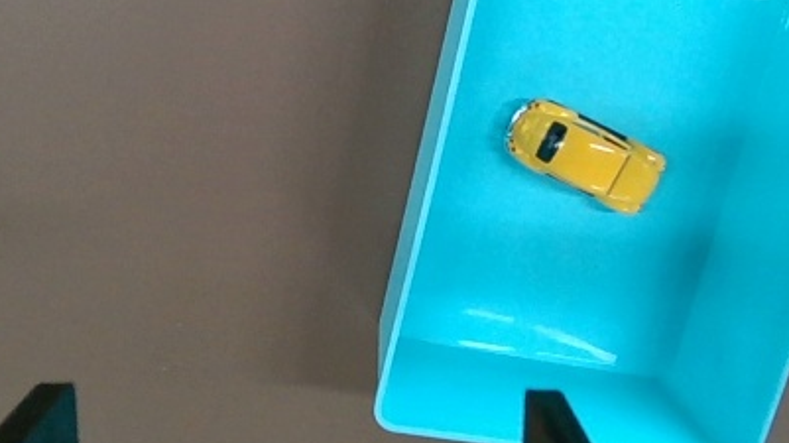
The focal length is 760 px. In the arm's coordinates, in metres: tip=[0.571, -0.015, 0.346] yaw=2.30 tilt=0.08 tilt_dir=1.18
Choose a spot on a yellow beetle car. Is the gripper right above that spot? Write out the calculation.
Yellow beetle car: at (555, 140)
Where the gripper would land: (316, 119)
Gap right in the image ≈ 0.151 m
Gap up in the image ≈ -0.010 m
Image right, in the arm's axes = (cos(yaw), sin(yaw)) = (cos(2.30), sin(2.30)) = (-0.666, 0.746)
Image up, in the arm's axes = (-sin(yaw), cos(yaw)) = (-0.746, -0.666)
Move = gap right × image right + gap up × image up = 0.151 × (-0.666, 0.746) + (-0.010) × (-0.746, -0.666) = (-0.093, 0.119) m
Target = tip + move = (0.571, -0.015) + (-0.093, 0.119) = (0.478, 0.104) m
Length of the move = √((-0.093)² + 0.119²) = 0.151 m
Lined up (within 0.02 m)? 0.151 ≥ 0.02, so no
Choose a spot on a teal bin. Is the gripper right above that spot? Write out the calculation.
Teal bin: at (738, 46)
Where the gripper would land: (316, 119)
Gap right in the image ≈ 0.283 m
Gap up in the image ≈ 0.046 m
Image right, in the arm's axes = (cos(yaw), sin(yaw)) = (cos(2.30), sin(2.30)) = (-0.666, 0.746)
Image up, in the arm's axes = (-sin(yaw), cos(yaw)) = (-0.746, -0.666)
Move = gap right × image right + gap up × image up = 0.283 × (-0.666, 0.746) + 0.046 × (-0.746, -0.666) = (-0.223, 0.180) m
Target = tip + move = (0.571, -0.015) + (-0.223, 0.180) = (0.348, 0.165) m
Length of the move = √((-0.223)² + 0.180²) = 0.287 m
Lined up (within 0.02 m)? 0.287 ≥ 0.02, so no
